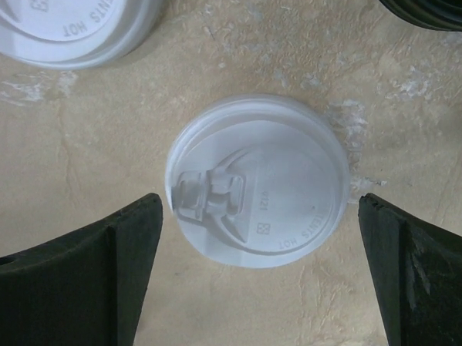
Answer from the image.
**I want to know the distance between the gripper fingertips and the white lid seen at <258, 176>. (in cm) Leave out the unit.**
1.2

